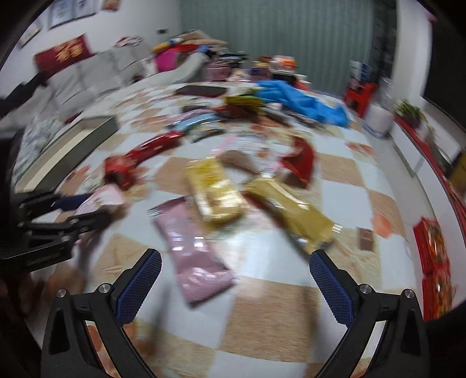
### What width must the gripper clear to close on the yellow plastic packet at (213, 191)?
roughly 3.8 cm

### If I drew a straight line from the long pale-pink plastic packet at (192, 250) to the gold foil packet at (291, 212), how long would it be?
roughly 8.7 cm

